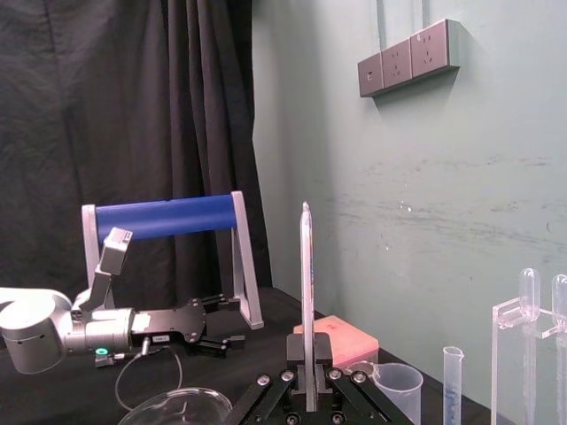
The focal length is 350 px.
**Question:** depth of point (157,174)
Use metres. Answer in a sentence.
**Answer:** Point (157,174) sits 1.255 metres from the camera.

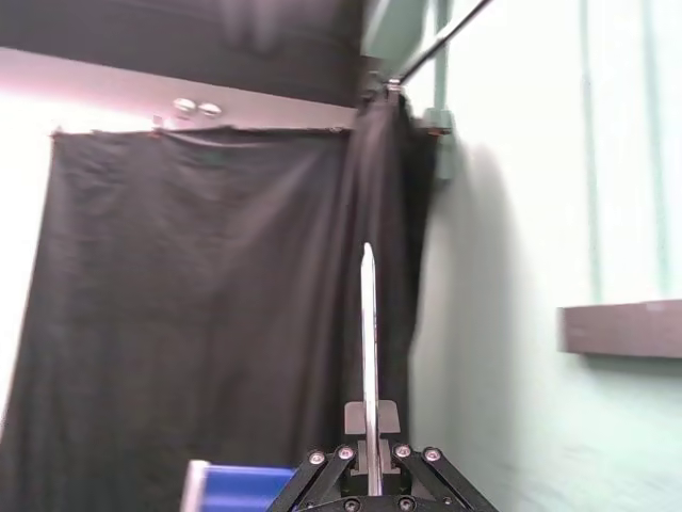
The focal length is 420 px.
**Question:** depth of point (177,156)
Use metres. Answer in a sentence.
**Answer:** Point (177,156) sits 1.485 metres from the camera.

